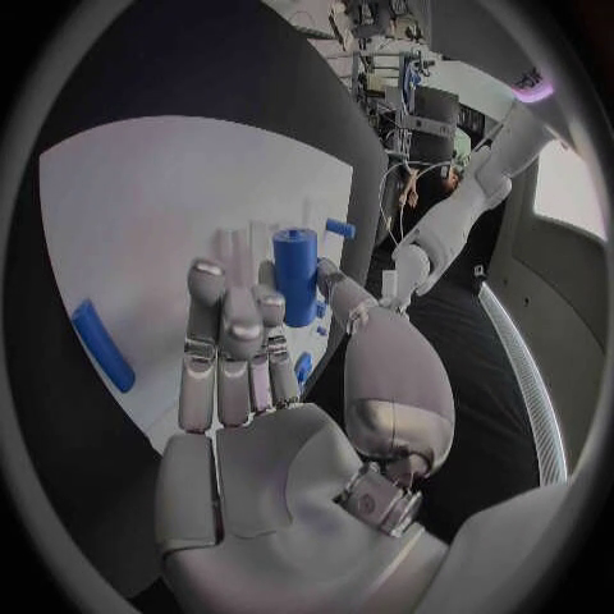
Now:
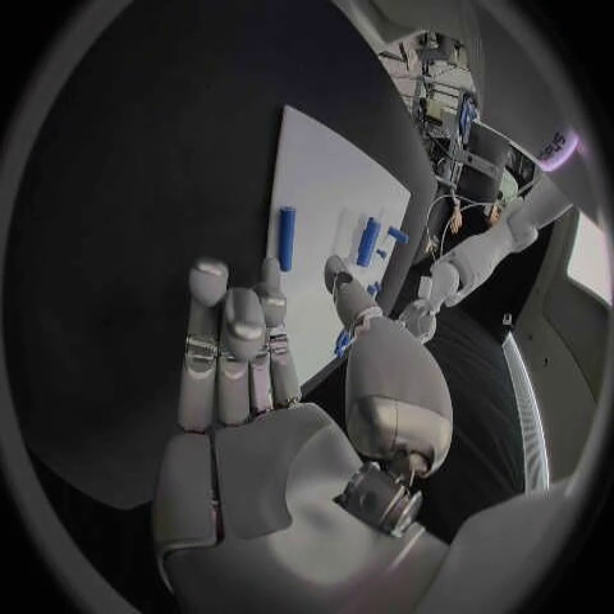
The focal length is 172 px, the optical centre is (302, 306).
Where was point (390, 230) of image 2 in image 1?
[330, 229]
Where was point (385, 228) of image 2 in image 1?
[322, 227]
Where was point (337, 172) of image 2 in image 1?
[184, 183]
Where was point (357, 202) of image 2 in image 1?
[252, 212]
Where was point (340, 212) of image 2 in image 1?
[219, 243]
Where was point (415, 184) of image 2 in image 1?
[357, 160]
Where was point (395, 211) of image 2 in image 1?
[334, 200]
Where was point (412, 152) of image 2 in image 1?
[345, 118]
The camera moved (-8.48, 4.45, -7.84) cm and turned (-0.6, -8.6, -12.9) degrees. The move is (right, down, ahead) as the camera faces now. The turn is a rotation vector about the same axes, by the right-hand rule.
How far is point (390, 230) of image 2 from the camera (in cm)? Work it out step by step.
In image 1: (330, 229)
Lens distortion: too large to triangulate
Depth: about 31.7 cm
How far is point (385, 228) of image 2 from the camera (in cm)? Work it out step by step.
In image 1: (322, 227)
Lens distortion: too large to triangulate
Depth: about 31.5 cm
